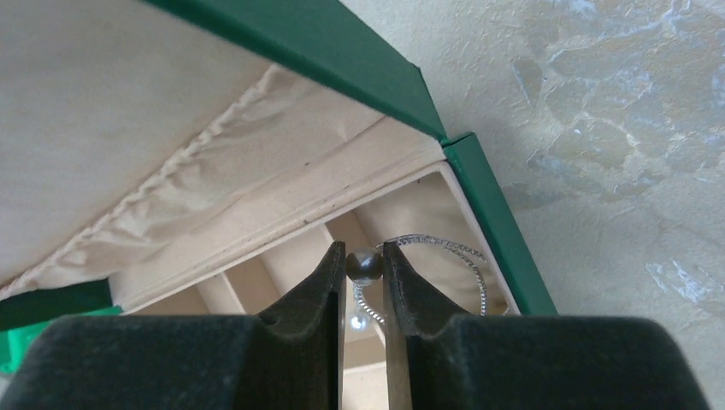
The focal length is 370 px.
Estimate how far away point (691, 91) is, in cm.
14.1
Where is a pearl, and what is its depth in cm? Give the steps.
Position in the image: (363, 262)
Endpoints: (357, 250), (371, 282)
Apparent span = sqrt((371 - 357)^2 + (282 - 250)^2) = 35 px
Physical span ≈ 1.3 cm
Distance = focal length * physical span / apparent span = 370 * 1.3 / 35 = 13.7 cm
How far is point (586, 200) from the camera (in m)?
0.164
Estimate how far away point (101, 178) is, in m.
0.105
